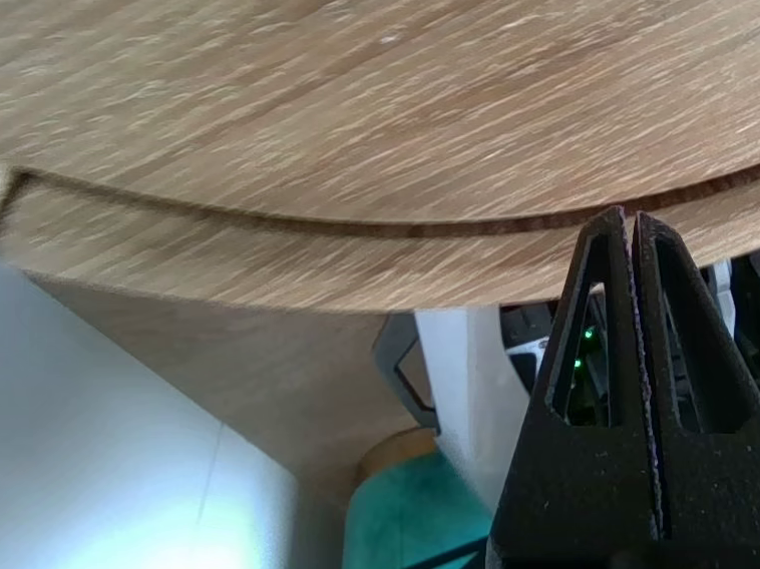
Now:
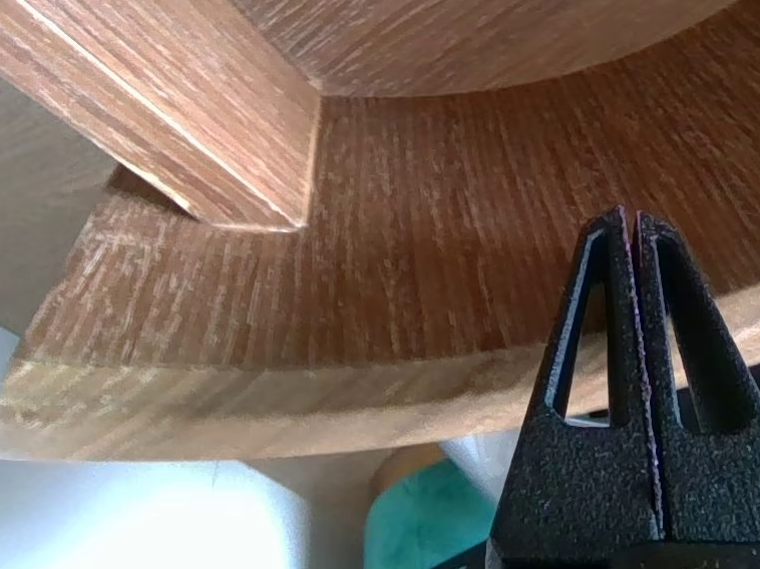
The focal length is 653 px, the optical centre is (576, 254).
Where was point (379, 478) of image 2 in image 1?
[366, 464]
